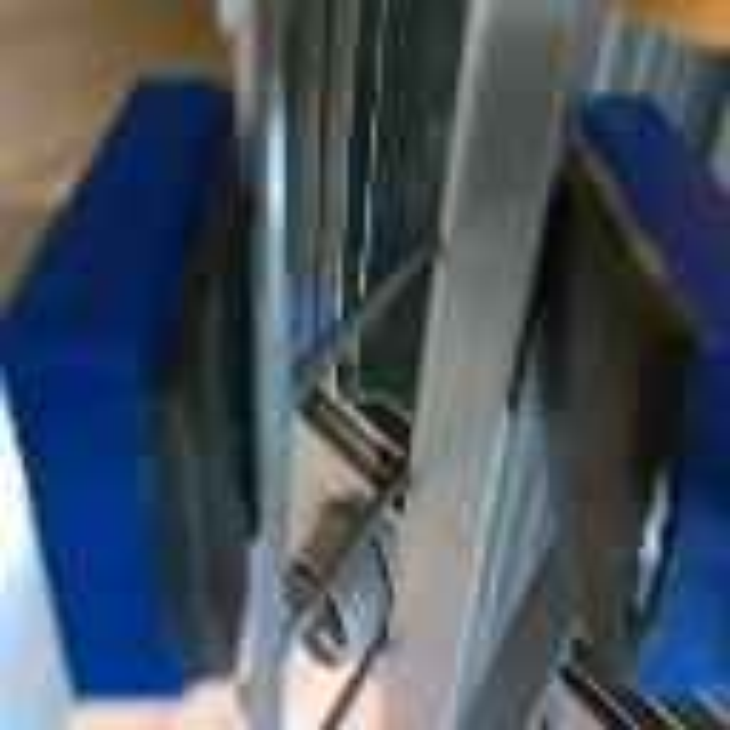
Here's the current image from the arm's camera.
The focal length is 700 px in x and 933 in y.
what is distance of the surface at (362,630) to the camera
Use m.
The camera is 0.240 m from the surface at (362,630).

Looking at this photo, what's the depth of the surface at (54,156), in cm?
I'd estimate 17.0 cm.

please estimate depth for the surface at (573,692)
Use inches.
I'd estimate 8.1 in.

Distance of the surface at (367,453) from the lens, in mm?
Roughly 247 mm from the viewpoint.

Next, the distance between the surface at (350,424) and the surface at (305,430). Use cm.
Roughly 2.0 cm in a straight line.

